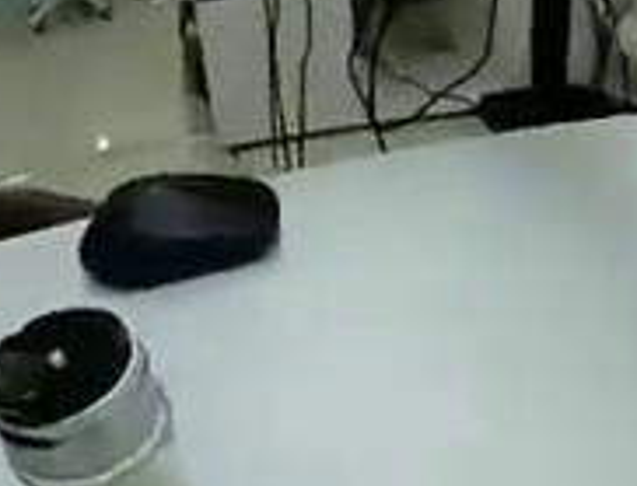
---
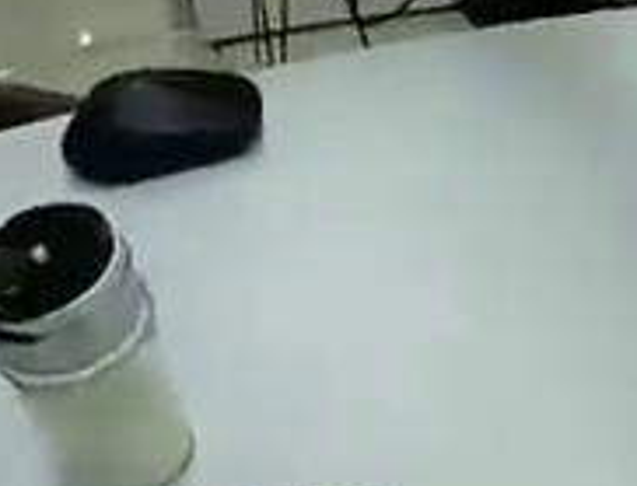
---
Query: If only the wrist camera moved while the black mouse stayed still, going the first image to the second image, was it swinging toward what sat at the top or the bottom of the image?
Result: the bottom
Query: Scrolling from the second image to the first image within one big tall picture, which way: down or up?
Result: up
